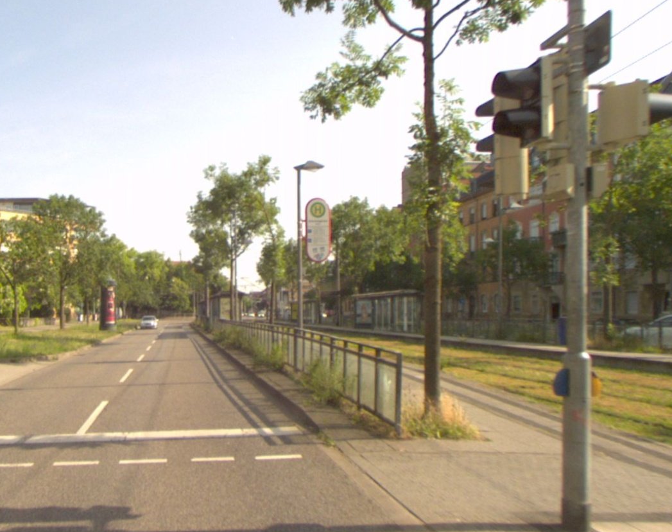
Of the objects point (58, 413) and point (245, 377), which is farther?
point (245, 377)

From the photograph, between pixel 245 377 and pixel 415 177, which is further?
pixel 245 377

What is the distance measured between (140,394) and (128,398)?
62cm

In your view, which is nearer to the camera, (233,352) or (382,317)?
(233,352)

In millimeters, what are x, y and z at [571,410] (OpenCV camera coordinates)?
(1461, 973, 4378)

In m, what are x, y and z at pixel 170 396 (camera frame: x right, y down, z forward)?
(-3.28, 2.57, 11.02)

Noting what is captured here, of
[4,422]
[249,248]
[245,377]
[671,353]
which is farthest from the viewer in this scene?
[249,248]

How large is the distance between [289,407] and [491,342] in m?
19.5

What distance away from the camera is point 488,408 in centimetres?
1001

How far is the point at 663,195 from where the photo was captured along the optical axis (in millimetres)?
19650

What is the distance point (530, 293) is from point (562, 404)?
6335cm

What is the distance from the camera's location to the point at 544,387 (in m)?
14.4

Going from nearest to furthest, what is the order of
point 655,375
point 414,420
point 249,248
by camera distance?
point 414,420, point 655,375, point 249,248

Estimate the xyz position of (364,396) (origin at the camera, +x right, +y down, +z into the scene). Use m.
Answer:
(0.30, 1.74, 8.07)

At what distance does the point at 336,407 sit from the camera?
29.2ft

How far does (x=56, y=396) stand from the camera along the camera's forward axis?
35.8ft

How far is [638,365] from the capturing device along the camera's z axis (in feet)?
57.7

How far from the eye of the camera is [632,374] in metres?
17.5

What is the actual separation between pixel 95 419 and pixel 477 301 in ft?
227

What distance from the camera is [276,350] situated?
14.2 meters

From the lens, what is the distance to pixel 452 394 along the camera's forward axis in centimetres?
1113

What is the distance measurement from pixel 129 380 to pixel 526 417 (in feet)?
29.0

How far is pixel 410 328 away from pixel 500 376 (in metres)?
22.7
